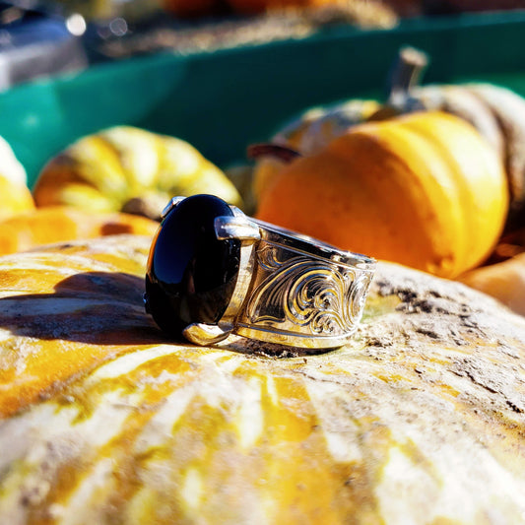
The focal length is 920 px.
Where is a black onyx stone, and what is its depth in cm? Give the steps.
Position in the image: (191, 266)
Edge pixels: (177, 336), (205, 195)
Apparent size = √((205 − 177)² + (336 − 195)²) = 144 px
Real size ≈ 1.7 cm
Distance from the camera = focal length × real size ÷ apparent size = 920 × 1.7 ÷ 144 = 10.9 cm
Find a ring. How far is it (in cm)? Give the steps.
Position in the image: (250, 280)
Edge pixels: (148, 258), (362, 303)
Apparent size = √((362 − 148)² + (303 − 258)²) = 219 px
Real size ≈ 2.7 cm
Distance from the camera = focal length × real size ÷ apparent size = 920 × 2.7 ÷ 219 = 11.3 cm
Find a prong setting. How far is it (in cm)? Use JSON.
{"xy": [236, 229], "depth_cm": 10.9}
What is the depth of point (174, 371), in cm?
10.3
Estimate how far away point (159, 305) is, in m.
0.112
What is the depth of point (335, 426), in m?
0.099
